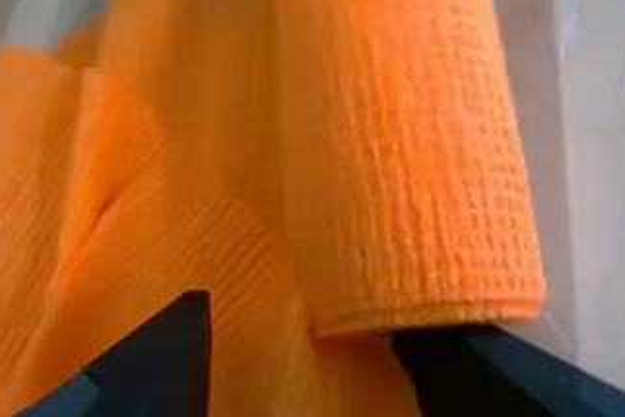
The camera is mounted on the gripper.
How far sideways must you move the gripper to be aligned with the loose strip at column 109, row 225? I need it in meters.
0.042 m left
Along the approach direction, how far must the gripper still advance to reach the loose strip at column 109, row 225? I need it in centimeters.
3.0 cm
